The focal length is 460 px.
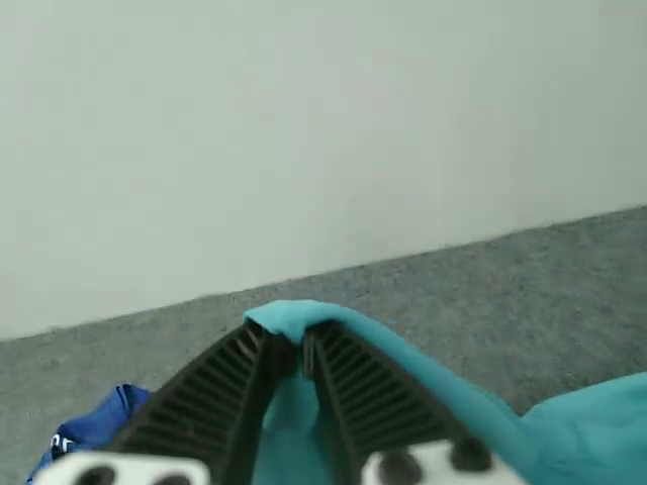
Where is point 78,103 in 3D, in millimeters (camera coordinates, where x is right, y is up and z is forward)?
(-228, 132, 428)

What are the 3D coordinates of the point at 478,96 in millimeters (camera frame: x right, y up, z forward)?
(171, 162, 499)

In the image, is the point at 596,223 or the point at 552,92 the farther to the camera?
the point at 596,223

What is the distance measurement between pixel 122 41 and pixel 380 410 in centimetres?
42.4

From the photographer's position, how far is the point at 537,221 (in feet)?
2.00

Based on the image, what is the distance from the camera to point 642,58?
508 mm

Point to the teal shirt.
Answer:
(304, 318)

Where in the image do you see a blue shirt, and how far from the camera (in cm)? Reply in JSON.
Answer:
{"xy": [86, 429], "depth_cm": 43.7}

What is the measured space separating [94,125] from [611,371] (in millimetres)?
551

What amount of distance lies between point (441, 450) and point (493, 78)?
49.5 cm

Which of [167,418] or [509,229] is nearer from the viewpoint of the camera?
[167,418]

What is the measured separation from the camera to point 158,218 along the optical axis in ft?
1.67

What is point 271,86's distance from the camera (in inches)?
17.80

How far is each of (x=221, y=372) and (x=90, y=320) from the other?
1.798 ft

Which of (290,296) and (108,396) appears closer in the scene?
(108,396)

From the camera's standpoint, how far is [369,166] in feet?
1.71

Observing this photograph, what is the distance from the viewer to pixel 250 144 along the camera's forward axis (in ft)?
1.58

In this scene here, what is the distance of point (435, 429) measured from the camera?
0.08 meters

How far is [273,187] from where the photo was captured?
0.51 metres
